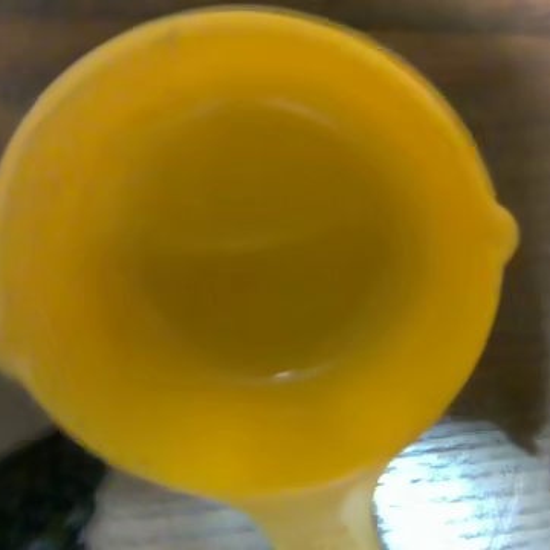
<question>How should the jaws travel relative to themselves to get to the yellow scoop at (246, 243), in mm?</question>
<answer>15 mm left, 37 mm up and 15 mm forward.</answer>
